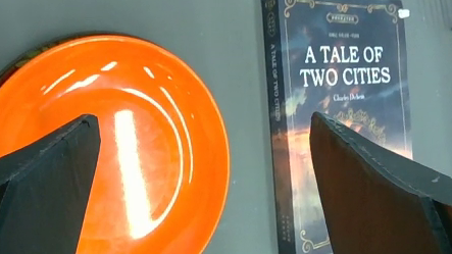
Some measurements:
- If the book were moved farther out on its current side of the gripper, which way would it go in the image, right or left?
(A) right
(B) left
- A
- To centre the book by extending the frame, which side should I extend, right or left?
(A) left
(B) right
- B
